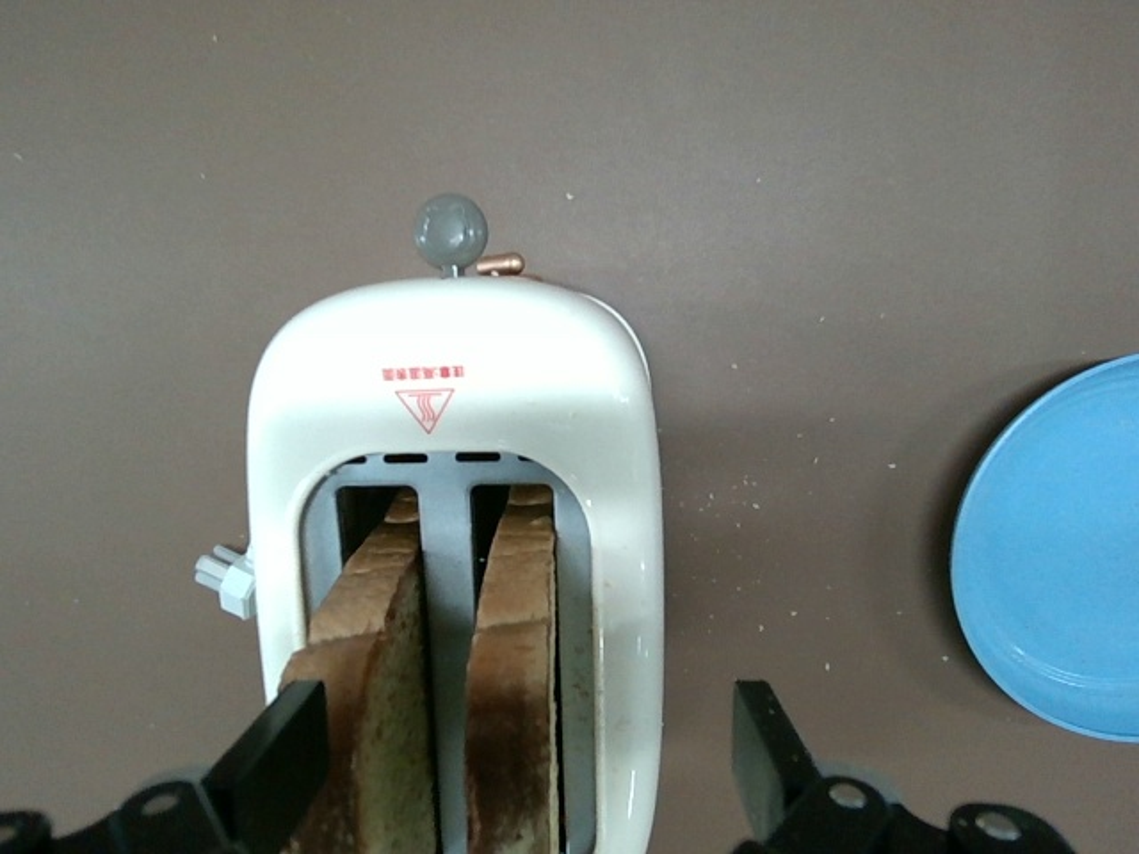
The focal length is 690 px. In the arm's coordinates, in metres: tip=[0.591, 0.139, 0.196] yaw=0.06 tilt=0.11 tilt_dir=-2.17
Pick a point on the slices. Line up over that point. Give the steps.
Slices: pixel (511, 694)
Going straight down, the gripper lands at: (532, 695)
Offset right in the picture ≈ -0.003 m
Offset up in the picture ≈ 0.008 m
Picture right, in the arm's axes = (cos(yaw), sin(yaw)) = (cos(0.06), sin(0.06)) = (0.998, 0.060)
Picture up, in the arm's axes = (-sin(yaw), cos(yaw)) = (-0.060, 0.998)
Move = offset right × picture right + offset up × picture up = -0.003 × (0.998, 0.060) + 0.008 × (-0.060, 0.998) = (-0.003, 0.008) m
Goal = tip + move = (0.591, 0.139) + (-0.003, 0.008) = (0.588, 0.147) m
Distance to move = √((-0.003)² + 0.008²) = 0.009 m
Already lined up (within 0.02 m)? 0.009 < 0.02, so yes
